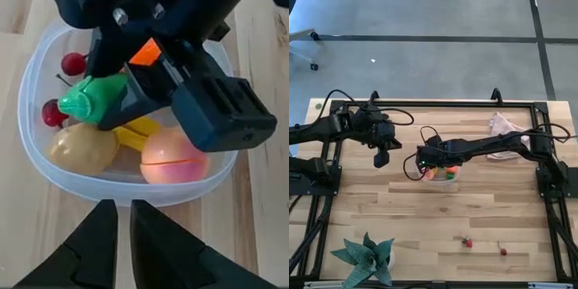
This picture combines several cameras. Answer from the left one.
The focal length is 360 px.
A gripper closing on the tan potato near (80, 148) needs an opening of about 0.049 metres.
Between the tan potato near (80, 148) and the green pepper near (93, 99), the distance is 0.039 metres.
